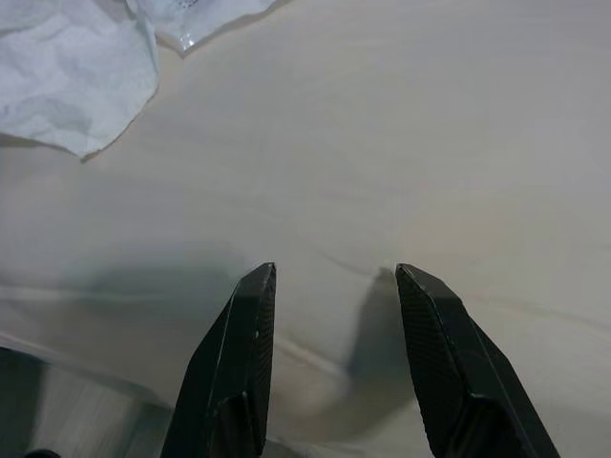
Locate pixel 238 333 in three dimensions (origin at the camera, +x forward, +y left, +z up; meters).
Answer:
(0.077, 0.014, -0.021)

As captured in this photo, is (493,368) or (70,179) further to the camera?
(70,179)

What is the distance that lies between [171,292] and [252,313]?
0.182 ft

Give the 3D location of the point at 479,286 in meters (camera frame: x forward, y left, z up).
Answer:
(0.110, -0.049, -0.017)

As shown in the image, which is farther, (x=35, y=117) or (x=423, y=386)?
(x=35, y=117)

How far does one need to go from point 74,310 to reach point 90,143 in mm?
66

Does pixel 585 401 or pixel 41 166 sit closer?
pixel 585 401

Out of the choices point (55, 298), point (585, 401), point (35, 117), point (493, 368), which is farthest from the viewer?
point (35, 117)

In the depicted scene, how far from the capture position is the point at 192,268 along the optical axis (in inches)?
4.99

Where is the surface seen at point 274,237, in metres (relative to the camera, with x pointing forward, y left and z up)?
(0.127, 0.010, -0.003)

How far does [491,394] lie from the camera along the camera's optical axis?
0.216 feet

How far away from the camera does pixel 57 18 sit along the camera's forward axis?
185 millimetres

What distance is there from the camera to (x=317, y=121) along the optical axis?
0.497ft

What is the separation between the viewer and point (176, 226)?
134 millimetres

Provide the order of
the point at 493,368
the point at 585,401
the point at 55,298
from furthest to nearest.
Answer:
the point at 55,298 → the point at 585,401 → the point at 493,368

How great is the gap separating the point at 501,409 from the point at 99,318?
0.126 metres

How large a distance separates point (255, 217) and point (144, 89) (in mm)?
86

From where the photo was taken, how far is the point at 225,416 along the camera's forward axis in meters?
0.066

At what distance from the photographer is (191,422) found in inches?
2.46

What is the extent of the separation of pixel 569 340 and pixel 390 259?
50mm

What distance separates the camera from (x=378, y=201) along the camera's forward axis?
0.423 ft

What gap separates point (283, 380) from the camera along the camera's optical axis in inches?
4.57

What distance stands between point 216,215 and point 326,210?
0.038 meters
